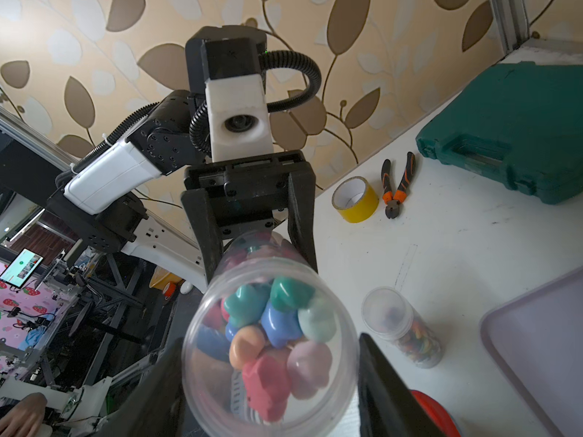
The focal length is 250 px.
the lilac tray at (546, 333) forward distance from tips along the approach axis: 12.7 centimeters.
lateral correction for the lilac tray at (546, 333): Right.
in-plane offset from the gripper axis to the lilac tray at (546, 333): Right 31.1 centimeters and down 14.5 centimeters.
